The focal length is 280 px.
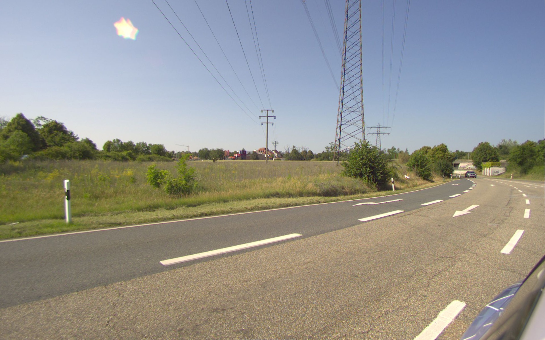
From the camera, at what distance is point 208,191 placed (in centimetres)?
1346

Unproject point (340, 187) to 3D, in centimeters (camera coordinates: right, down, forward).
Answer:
(484, 134, 1893)

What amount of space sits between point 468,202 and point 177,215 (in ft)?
42.9

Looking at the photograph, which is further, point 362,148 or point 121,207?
point 362,148

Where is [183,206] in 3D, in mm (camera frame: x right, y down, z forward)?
(-3103, 1412, 10232)

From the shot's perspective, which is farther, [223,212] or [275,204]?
[275,204]

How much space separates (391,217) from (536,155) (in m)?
85.6

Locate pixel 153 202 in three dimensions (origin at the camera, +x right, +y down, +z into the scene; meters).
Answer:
(-4.16, 1.23, 10.20)

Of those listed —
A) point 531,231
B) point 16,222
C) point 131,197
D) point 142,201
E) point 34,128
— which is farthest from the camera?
point 34,128

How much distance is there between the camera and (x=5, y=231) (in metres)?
6.17

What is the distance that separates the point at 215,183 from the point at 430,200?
11.7 m

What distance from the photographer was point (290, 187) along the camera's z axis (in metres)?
15.3

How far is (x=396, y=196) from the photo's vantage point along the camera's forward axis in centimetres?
1664

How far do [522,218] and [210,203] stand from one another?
419 inches

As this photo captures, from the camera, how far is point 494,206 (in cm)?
1184

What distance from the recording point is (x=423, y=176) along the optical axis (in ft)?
140

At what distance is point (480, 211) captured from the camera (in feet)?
34.4

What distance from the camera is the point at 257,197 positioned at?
12969 millimetres

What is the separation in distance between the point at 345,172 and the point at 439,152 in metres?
60.1

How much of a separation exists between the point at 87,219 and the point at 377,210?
9584mm

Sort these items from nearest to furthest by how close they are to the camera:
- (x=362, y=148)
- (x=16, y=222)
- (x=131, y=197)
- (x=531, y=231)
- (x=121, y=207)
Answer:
(x=531, y=231), (x=16, y=222), (x=121, y=207), (x=131, y=197), (x=362, y=148)

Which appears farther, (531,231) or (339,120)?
(339,120)

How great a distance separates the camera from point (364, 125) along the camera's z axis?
187 feet
